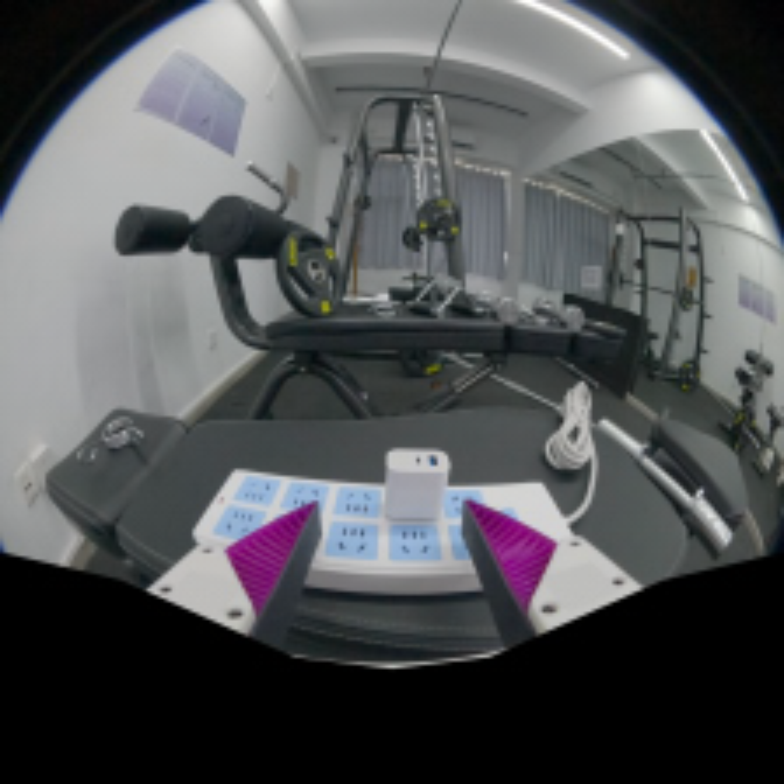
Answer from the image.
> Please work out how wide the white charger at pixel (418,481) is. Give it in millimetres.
42
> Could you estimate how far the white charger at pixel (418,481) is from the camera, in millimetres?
207
